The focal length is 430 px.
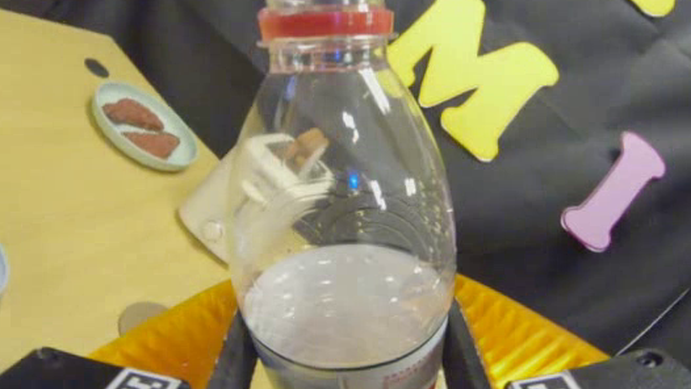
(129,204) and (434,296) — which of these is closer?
(434,296)

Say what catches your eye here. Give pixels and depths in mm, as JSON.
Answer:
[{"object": "orange coaster", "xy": [179, 343], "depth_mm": 106}]

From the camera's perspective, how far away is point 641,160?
81.6 centimetres

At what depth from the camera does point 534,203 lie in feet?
2.76

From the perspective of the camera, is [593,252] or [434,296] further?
[593,252]

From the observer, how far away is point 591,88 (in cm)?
80.7

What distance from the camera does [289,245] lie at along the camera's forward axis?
9.9 cm

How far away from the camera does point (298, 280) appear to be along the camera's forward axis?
0.10 meters

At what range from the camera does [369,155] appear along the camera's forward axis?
9.4 centimetres

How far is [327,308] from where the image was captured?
101 mm

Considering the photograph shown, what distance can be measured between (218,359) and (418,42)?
82.6 cm

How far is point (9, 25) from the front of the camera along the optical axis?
0.49 meters

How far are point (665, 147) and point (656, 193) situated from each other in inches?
4.95

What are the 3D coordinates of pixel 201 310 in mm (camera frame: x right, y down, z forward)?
(-43, 43, 124)

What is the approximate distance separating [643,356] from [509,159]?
0.81m

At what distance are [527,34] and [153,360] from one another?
933 millimetres

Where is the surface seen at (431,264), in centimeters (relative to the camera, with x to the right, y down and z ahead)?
(2.1, 2.1, 10.5)

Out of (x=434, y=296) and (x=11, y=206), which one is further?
(x=11, y=206)
